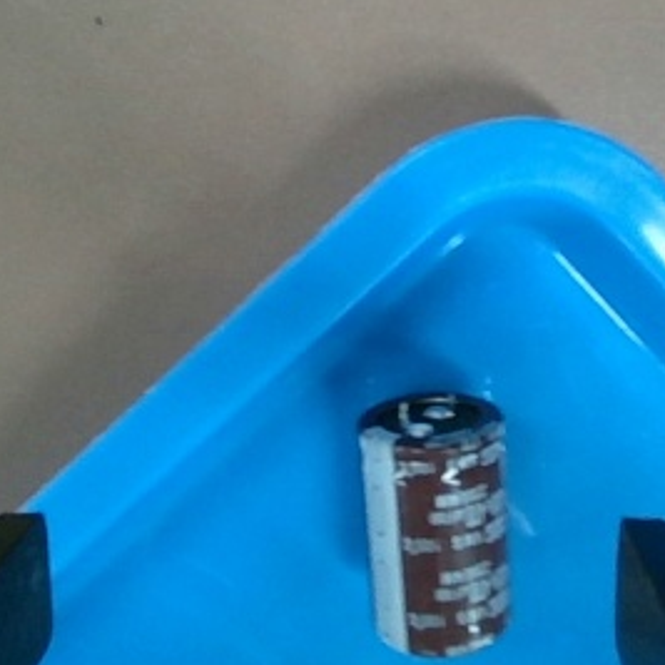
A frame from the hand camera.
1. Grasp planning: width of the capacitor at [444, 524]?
Best guess: 2.9 cm.
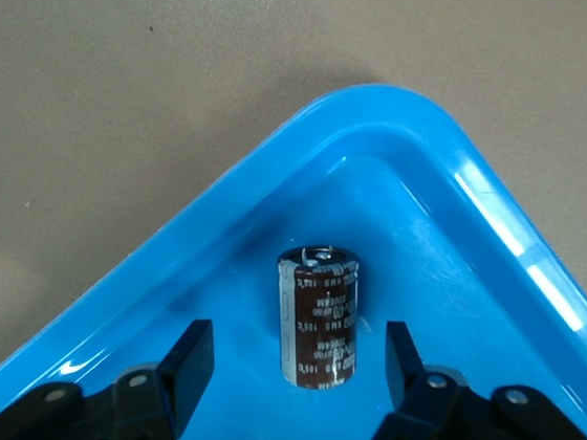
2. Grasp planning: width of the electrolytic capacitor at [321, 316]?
Best guess: 2.7 cm.
